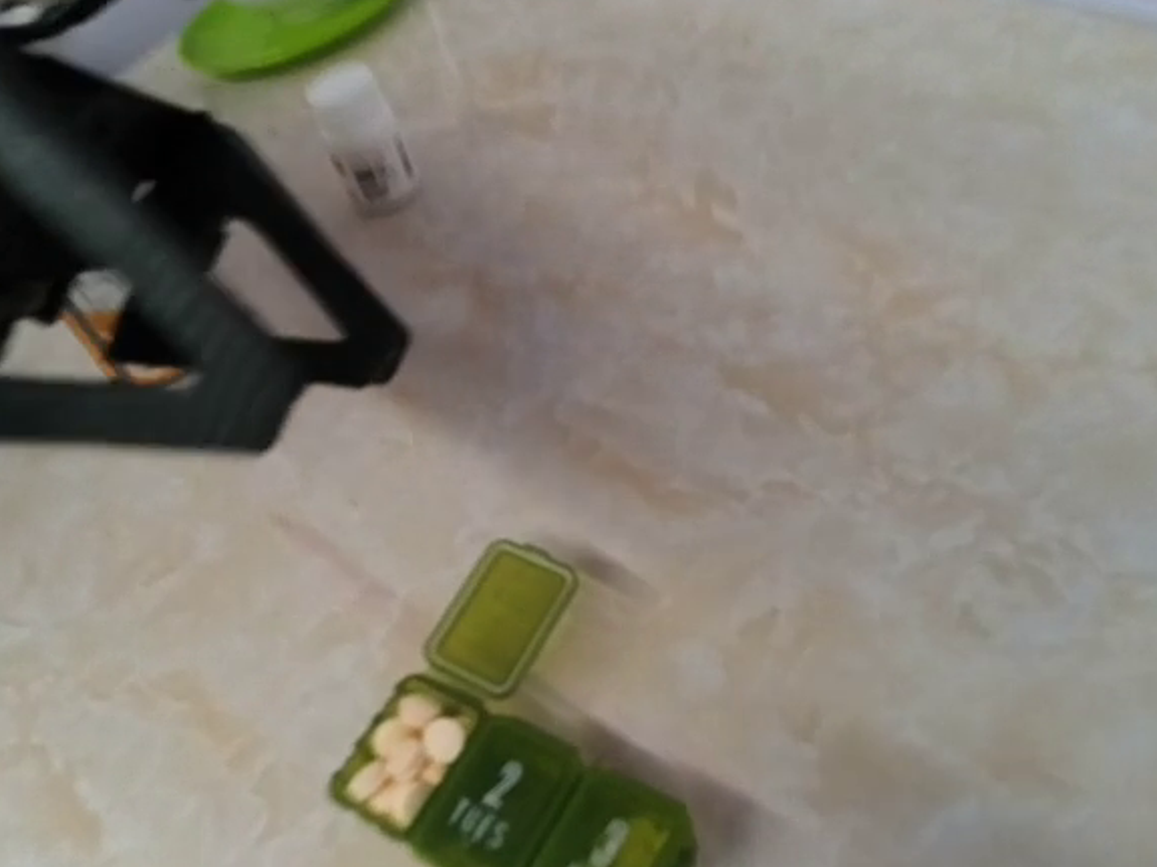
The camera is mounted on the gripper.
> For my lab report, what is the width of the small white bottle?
~0.031 m
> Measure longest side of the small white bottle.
~0.067 m
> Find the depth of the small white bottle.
~0.407 m
